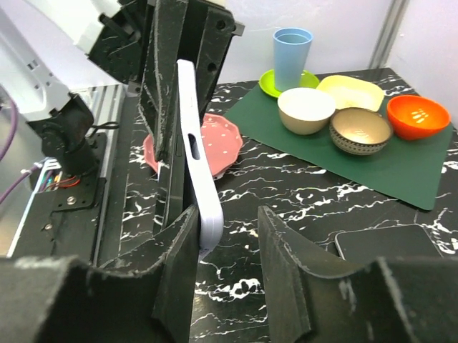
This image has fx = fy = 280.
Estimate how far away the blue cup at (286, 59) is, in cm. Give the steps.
Physical span ≈ 7.1 cm
Edges: (274, 59), (305, 59)
Apparent span = 305 - 274 = 31 px
Depth = focal length × physical span / apparent span = 280 × 7.1 / 31 = 64.1 cm
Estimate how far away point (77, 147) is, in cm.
47.4
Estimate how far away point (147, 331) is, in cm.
6.6
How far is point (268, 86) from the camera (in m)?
0.713
